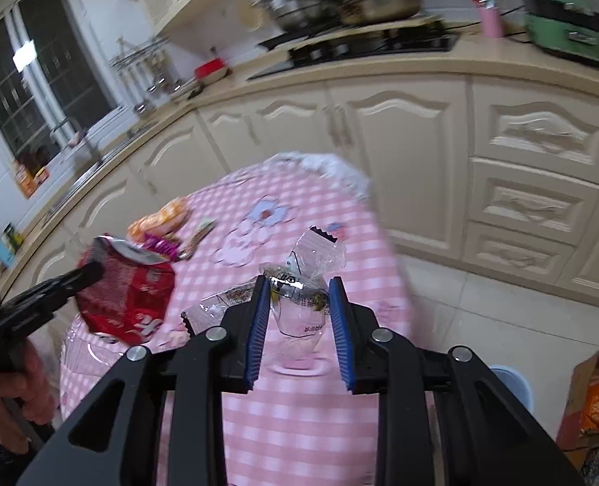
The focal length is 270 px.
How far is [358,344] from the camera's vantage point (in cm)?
8.0

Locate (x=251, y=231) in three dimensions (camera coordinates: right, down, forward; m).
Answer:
(-0.066, -0.015, 0.365)

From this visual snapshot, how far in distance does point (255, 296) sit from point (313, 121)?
0.822 m

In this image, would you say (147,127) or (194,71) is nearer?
(147,127)

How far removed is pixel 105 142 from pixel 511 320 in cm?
228.6

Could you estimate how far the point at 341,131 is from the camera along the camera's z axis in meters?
0.776

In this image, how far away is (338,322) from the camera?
96mm

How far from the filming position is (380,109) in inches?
25.00

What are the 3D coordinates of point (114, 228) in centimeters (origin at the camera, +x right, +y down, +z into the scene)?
(-86.6, -4.6, 103.8)

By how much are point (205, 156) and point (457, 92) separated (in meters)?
1.209

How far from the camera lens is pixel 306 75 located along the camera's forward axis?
2.210ft

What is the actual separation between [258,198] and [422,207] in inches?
24.18

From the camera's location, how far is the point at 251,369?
0.243ft

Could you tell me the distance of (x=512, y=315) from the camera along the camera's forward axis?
0.722 metres

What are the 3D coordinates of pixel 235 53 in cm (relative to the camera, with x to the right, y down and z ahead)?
(-42.9, -124.8, 141.3)

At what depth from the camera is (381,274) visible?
0.247 meters

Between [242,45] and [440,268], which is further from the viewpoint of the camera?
[242,45]

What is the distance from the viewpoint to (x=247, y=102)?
91.7cm

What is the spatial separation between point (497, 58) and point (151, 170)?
136.6 cm

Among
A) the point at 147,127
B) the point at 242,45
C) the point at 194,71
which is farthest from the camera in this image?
the point at 194,71

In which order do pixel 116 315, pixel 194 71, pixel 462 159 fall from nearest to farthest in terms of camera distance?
pixel 116 315
pixel 462 159
pixel 194 71

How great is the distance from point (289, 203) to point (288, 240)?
74 millimetres

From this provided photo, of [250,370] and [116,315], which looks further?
[116,315]
